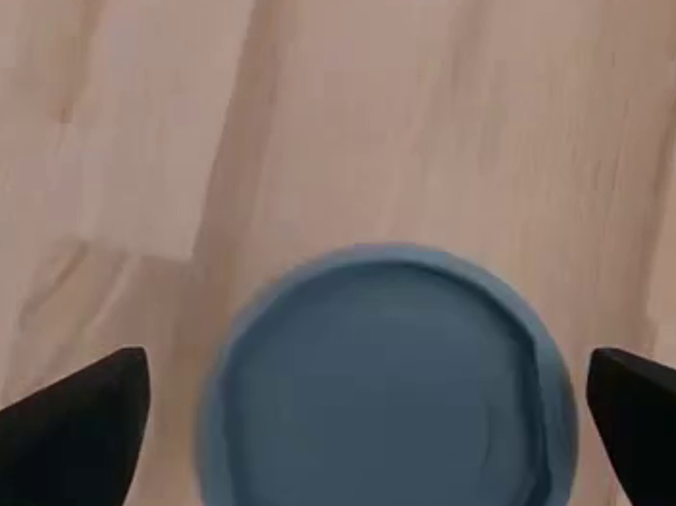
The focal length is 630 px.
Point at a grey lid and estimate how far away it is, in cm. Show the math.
Location: (386, 460)
Edge pixels: (201, 425), (574, 425)
Span in pixels = 574 − 201 = 373 px
Actual span ≈ 6.7 cm
Depth = focal length × actual span / span in pixels = 630 × 6.7 / 373 = 11.3 cm
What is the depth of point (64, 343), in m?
0.188
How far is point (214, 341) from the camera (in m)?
0.189
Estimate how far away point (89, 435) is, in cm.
8.4
